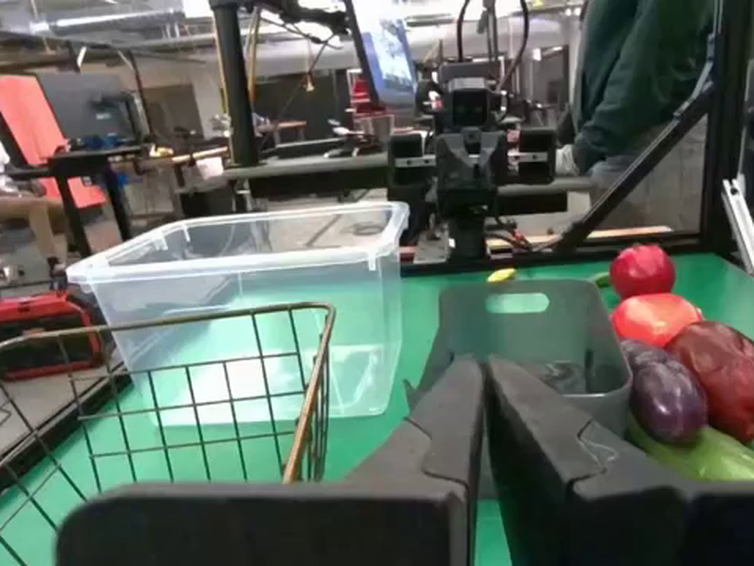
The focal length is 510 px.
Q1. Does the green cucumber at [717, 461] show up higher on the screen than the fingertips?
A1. no

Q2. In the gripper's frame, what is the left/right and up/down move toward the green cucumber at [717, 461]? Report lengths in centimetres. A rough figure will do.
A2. right by 14 and down by 13

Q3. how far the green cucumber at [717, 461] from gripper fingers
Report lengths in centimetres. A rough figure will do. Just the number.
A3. 23

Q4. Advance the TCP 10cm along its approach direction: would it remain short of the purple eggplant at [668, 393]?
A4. yes

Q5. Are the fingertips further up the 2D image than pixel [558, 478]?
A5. yes

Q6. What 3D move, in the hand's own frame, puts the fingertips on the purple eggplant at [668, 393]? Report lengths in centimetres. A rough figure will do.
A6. right by 12, down by 10 and forward by 16

